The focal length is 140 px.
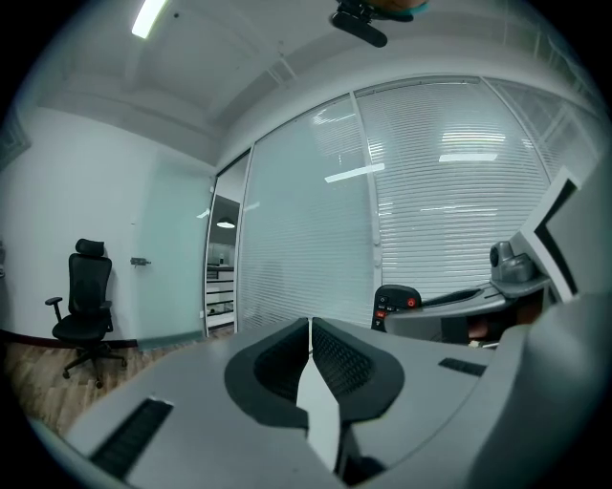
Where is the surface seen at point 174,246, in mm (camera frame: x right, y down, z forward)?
(-1598, 24, 1361)

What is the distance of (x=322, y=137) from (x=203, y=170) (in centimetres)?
177.1

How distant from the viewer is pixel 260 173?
114.8cm

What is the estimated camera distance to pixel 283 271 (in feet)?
2.95

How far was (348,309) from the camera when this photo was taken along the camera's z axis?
2.174 feet

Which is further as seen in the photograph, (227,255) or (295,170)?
(227,255)

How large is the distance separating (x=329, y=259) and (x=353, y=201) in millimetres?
321

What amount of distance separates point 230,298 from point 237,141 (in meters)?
2.24

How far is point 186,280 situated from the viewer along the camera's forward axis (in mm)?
1473

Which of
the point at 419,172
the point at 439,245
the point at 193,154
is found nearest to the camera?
the point at 439,245

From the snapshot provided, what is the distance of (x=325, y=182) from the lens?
79.9 cm

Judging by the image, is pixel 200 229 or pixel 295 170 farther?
pixel 200 229

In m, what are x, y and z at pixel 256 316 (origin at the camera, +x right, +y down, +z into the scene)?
(-0.394, 0.549, 1.002)

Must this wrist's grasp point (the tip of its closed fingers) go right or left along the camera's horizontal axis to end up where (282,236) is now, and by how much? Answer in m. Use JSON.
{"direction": "left", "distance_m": 0.176}

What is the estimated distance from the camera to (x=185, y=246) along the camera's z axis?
1474 millimetres

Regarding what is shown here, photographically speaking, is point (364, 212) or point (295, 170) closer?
point (364, 212)

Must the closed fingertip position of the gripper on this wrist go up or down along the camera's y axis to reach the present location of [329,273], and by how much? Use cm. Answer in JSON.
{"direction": "down", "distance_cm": 9.6}

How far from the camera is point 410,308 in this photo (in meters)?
0.12

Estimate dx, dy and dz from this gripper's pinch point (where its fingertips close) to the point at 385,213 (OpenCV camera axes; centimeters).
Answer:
(35.3, -20.1, 51.0)

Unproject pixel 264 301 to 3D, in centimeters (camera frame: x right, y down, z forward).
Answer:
(-31.4, 40.4, 96.9)

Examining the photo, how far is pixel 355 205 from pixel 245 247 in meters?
0.90

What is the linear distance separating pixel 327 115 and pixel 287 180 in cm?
58.8

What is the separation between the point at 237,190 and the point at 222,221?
1.734 ft

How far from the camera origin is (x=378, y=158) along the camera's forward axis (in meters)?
0.65

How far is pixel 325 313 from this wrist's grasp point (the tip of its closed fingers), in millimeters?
693

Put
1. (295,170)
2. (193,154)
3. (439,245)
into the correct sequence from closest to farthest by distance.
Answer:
1. (439,245)
2. (295,170)
3. (193,154)

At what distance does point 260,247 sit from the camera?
103.5cm
